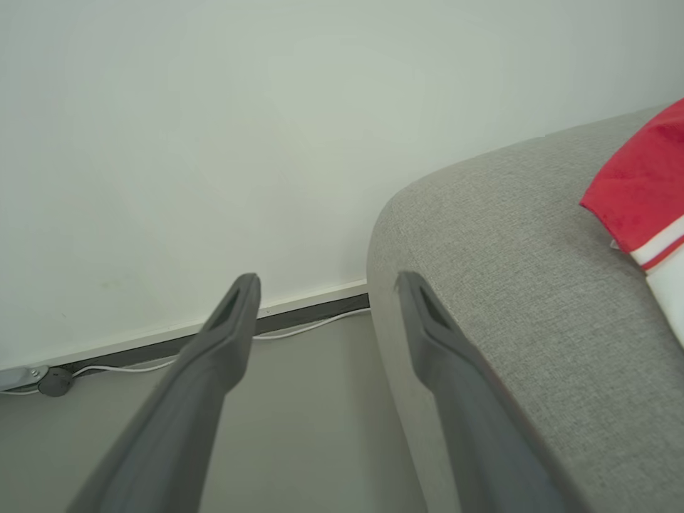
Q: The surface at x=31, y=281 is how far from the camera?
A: 0.594 m.
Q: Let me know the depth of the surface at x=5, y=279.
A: 0.584 m.
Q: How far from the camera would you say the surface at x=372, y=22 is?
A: 0.444 m.
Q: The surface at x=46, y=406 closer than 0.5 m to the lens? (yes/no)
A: No.
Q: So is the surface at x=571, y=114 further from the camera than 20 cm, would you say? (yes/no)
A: Yes.
